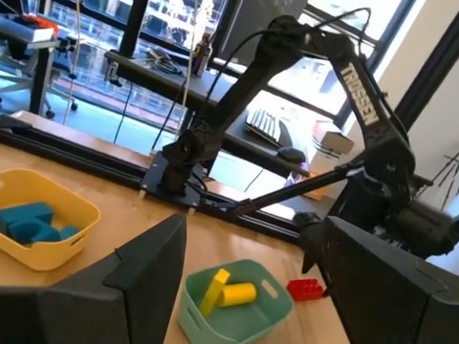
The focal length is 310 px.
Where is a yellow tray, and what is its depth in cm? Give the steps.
Pixel: (19, 186)
Endpoints: (4, 251), (47, 179)
Size in the image = sqrt((47 - 4)^2 + (251 - 179)^2) = 84 px
Physical size ≈ 11.8 cm
Distance from the camera = focal length * physical size / size in the image = 310 * 11.8 / 84 = 43.5 cm
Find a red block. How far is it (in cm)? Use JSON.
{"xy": [304, 290], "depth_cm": 55.4}
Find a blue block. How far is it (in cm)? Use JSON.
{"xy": [32, 210], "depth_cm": 42.5}
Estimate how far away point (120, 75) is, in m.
1.028
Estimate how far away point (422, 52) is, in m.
2.852
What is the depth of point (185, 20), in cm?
290.5
